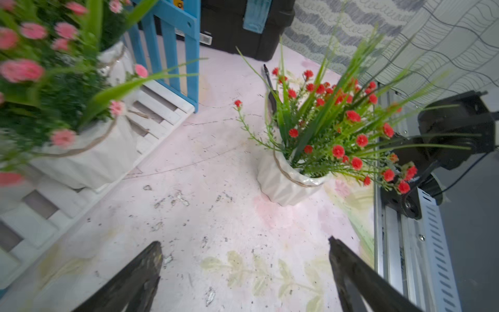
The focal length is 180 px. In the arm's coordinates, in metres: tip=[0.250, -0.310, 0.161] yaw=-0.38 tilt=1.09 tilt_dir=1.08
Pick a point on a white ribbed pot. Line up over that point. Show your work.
White ribbed pot: at (286, 186)
Where the gripper would land: (222, 268)
Gap right in the picture ≈ 0.071 m
Gap up in the picture ≈ 0.080 m
Picture right, in the arm's axes = (cos(yaw), sin(yaw)) = (cos(-0.38), sin(-0.38)) = (0.929, -0.371)
Picture up, in the arm's axes = (-sin(yaw), cos(yaw)) = (0.371, 0.929)
Move = gap right * picture right + gap up * picture up = 0.071 * (0.929, -0.371) + 0.080 * (0.371, 0.929) = (0.096, 0.048) m
Goal = tip + move = (0.250, -0.310) + (0.096, 0.048) = (0.346, -0.262) m
Length of the move = sqrt(0.096^2 + 0.048^2) = 0.107 m
Lined up before the move (within 0.02 m)? 0.107 >= 0.02, so no
